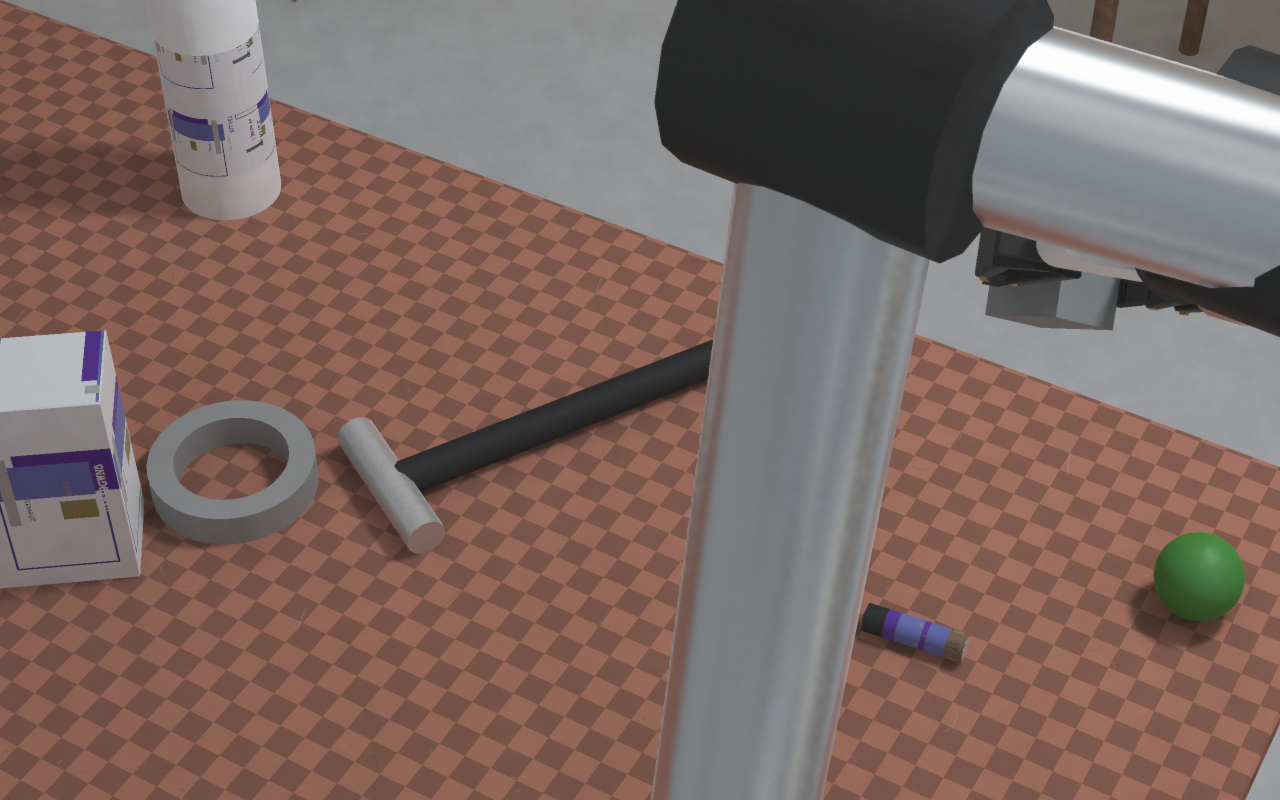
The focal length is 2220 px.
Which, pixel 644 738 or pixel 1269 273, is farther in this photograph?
pixel 644 738

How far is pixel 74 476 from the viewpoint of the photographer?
1350 mm

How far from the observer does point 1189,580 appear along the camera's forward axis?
1.36 m

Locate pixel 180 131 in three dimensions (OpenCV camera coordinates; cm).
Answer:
(-33.7, -19.7, 163.0)

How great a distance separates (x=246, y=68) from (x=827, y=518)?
2.974 feet

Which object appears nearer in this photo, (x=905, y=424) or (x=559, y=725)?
(x=559, y=725)

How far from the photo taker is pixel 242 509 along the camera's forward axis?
142.8 cm

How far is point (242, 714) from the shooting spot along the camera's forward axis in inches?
52.70

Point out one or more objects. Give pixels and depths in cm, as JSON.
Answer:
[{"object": "ball", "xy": [1199, 576], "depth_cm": 135.5}]

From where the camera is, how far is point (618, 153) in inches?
115.79

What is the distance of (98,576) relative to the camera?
141.3 cm

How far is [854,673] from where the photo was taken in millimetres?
1362

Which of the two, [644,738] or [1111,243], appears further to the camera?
[644,738]

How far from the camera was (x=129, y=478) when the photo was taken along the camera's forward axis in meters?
1.41

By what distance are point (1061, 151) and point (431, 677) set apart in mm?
731

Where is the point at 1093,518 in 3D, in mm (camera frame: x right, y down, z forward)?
(297, 78, 1456)

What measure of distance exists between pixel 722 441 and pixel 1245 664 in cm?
67.1

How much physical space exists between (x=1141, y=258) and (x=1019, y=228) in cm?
4.4
